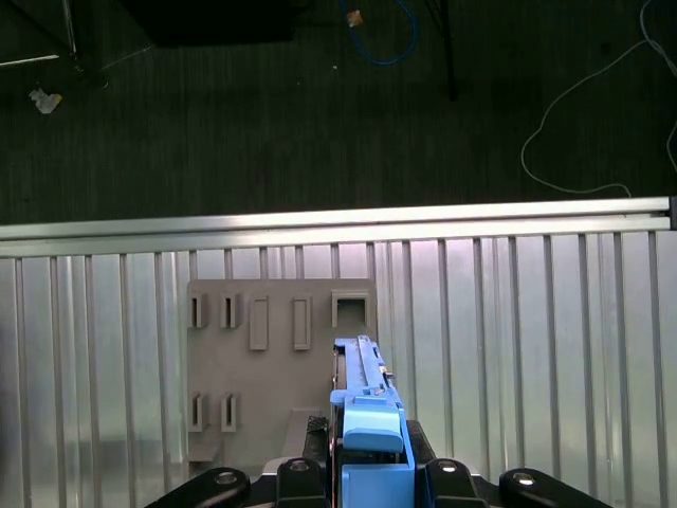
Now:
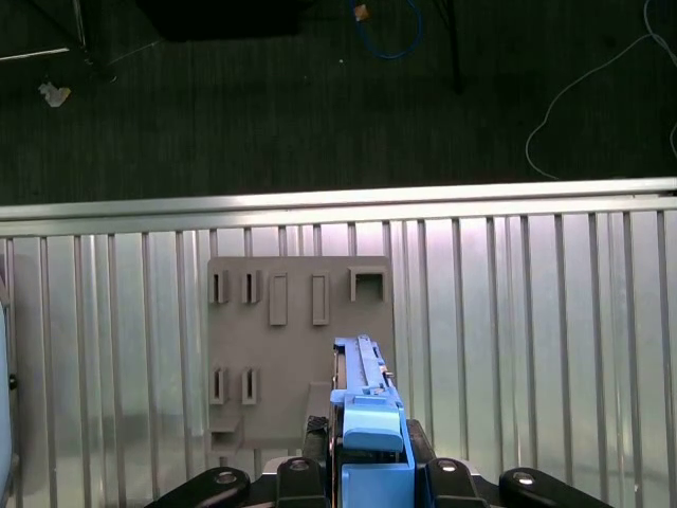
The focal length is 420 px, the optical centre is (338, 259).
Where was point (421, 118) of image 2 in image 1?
[415, 124]
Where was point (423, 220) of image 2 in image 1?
[408, 241]
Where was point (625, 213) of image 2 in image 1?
[616, 233]
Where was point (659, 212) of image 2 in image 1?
[651, 232]
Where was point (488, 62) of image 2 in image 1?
[483, 69]
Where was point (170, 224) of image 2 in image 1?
[150, 245]
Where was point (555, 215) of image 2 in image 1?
[544, 236]
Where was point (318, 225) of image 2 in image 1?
[301, 247]
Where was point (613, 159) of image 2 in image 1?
[609, 166]
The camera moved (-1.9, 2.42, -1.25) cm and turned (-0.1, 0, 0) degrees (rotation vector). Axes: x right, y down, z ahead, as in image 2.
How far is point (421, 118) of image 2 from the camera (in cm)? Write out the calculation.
Same point in image 1: (415, 124)
Lens distortion: small
Corrected for the turn = (415, 124) rotated by (0.1, 0, 0) degrees = (415, 123)
Disparity in x = 415 - 421 = -6 px, too small to triangulate
Depth ≈ 130.6 cm
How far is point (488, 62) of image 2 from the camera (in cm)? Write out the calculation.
Same point in image 1: (483, 69)
Lens distortion: small
Corrected for the turn = (483, 69) rotated by (0.1, 0, 0) degrees = (483, 68)
Disparity in y = 68 - 62 = 6 px, too small to triangulate
Depth ≈ 131.1 cm
